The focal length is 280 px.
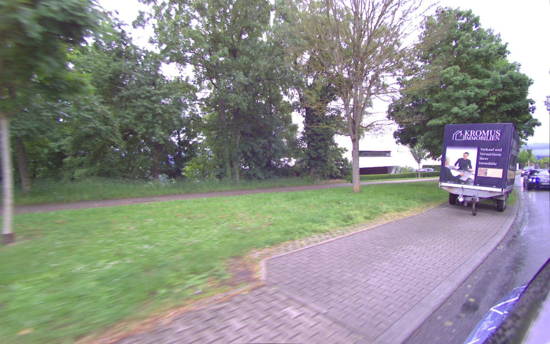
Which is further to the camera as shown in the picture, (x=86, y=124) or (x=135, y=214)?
(x=86, y=124)

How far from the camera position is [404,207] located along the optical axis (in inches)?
374

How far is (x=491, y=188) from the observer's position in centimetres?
909

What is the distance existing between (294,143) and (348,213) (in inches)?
675

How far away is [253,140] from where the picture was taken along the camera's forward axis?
20.7 m

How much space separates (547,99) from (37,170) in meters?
61.7

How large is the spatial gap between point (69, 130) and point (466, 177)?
1672 cm

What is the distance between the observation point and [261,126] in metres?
21.2

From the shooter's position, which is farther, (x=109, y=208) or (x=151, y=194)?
(x=151, y=194)

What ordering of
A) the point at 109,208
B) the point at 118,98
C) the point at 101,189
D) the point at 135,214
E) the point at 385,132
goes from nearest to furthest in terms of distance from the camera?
the point at 135,214 < the point at 109,208 < the point at 385,132 < the point at 101,189 < the point at 118,98

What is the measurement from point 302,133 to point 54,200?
688 inches

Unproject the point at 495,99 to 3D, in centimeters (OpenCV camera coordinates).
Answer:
(1236, -366, 1569)

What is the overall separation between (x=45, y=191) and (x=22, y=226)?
6557 mm

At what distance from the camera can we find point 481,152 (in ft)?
30.4

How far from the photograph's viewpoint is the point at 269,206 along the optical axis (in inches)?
329

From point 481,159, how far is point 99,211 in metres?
12.0

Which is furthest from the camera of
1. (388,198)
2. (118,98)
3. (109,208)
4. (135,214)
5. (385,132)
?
(118,98)

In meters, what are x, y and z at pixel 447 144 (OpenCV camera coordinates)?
(6.13, -0.80, 9.93)

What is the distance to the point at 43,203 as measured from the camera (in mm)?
11251

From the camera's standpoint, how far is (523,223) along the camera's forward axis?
7.98 meters

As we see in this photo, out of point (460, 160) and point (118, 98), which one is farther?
point (118, 98)

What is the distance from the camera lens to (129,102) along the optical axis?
1458 centimetres

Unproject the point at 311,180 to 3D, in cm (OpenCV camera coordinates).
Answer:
(321, 92, 2269)
